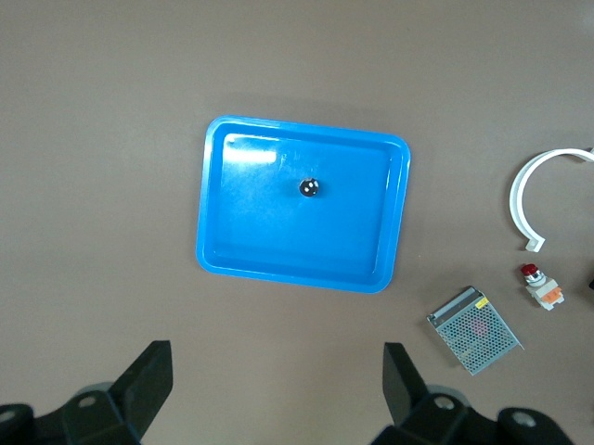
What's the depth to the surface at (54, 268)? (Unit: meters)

0.648 meters.

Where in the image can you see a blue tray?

(215, 233)

